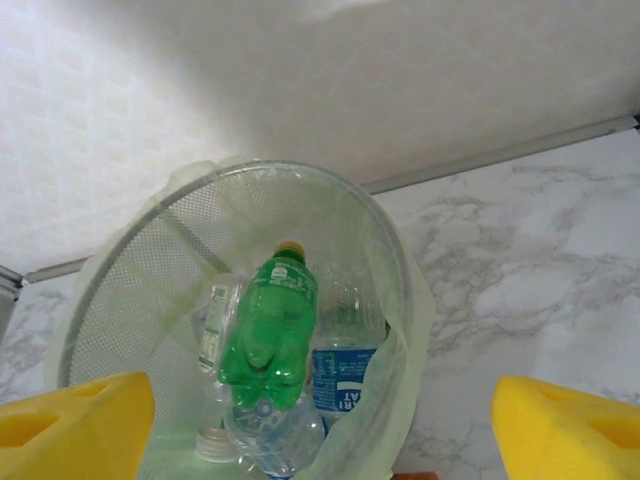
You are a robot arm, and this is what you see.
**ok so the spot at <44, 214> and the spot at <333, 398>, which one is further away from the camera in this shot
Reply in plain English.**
The spot at <44, 214> lies farther out.

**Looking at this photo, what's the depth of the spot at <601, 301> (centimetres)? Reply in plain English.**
It's about 45.4 cm away.

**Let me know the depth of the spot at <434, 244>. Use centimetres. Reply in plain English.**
About 55.7 cm.

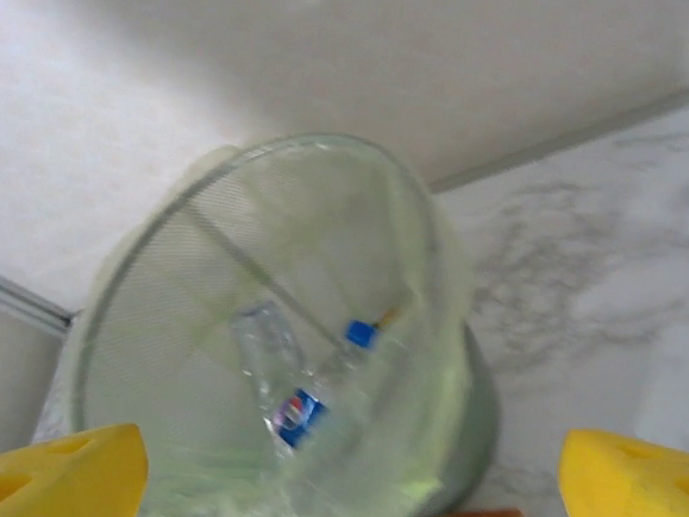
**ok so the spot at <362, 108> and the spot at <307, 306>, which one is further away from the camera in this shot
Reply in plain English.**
The spot at <362, 108> lies farther out.

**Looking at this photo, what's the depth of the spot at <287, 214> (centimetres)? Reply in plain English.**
It's about 40.1 cm away.

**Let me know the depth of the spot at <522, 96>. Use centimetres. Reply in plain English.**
About 56.3 cm.

